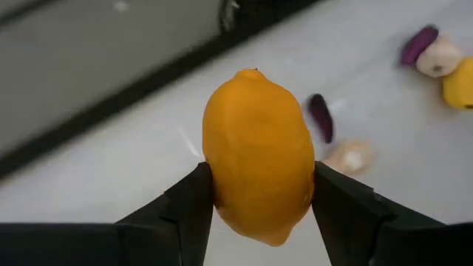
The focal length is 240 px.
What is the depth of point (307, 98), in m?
0.29
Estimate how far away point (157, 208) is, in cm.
6.5
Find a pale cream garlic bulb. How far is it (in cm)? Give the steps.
Pixel: (439, 59)
Edge pixels: (428, 47), (451, 72)
Apparent size = sqrt((451 - 428)^2 + (72 - 47)^2) = 34 px
Real size: about 4.0 cm
Depth = focal length * real size / apparent size = 240 * 4.0 / 34 = 28.2 cm
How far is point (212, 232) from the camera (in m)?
0.26
